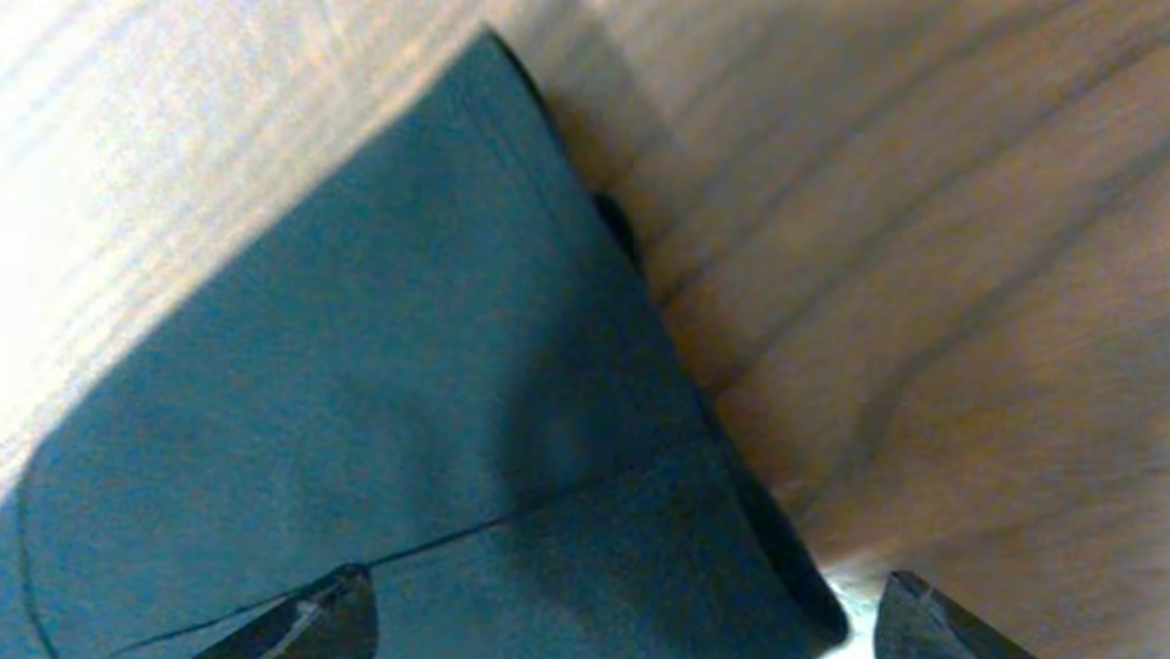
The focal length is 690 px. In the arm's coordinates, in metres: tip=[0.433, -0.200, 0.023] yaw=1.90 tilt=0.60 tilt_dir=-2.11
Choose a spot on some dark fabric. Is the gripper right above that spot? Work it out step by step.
Dark fabric: pixel (407, 407)
Spot straight below the gripper: (694, 570)
Error right in the picture ≈ -0.064 m
Error up in the picture ≈ 0.028 m
Picture right, in the arm's axes = (cos(yaw), sin(yaw)) = (cos(1.90), sin(1.90)) = (-0.323, 0.946)
Picture up, in the arm's axes = (-sin(yaw), cos(yaw)) = (-0.946, -0.323)
Move = error right * picture right + error up * picture up = -0.064 * (-0.323, 0.946) + 0.028 * (-0.946, -0.323) = (-0.006, -0.070) m
New position = tip + move = (0.433, -0.200) + (-0.006, -0.070) = (0.427, -0.270) m
Length of the move = sqrt((-0.006)^2 + (-0.070)^2) = 0.070 m
Lined up (within 0.02 m)? 0.070 >= 0.02, so no
